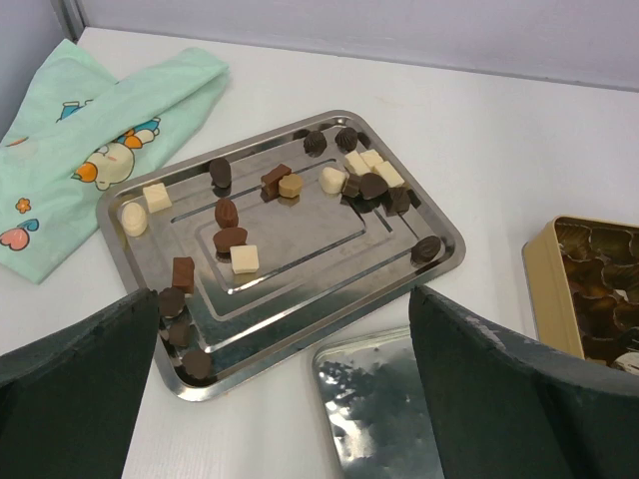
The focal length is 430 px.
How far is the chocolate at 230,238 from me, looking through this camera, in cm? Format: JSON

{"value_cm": 44.6}

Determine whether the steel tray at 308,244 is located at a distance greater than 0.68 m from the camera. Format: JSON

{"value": false}

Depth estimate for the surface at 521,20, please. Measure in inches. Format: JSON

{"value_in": 24.9}

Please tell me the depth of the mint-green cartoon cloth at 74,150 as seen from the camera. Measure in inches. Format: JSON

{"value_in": 17.6}

